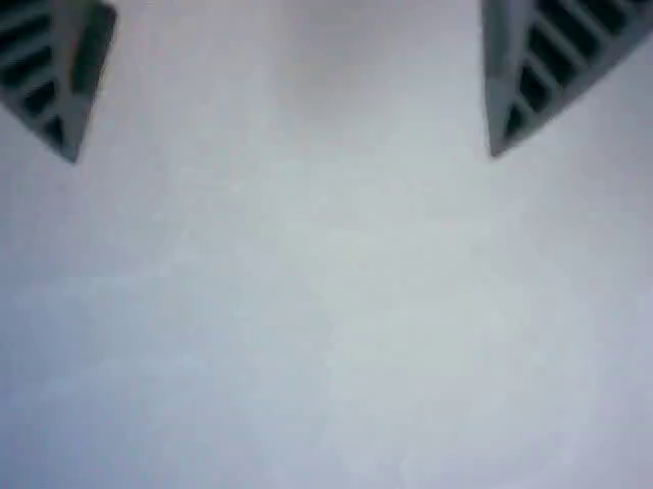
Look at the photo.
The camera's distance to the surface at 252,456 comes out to 16.8 cm.
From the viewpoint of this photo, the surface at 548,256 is 18.9 cm away.
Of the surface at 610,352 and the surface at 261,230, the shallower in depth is the surface at 610,352.
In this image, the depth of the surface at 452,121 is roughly 23.1 cm.
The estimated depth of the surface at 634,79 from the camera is 22.4 cm.
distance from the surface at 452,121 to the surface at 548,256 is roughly 8.3 cm
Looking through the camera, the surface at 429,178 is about 21.7 cm away.
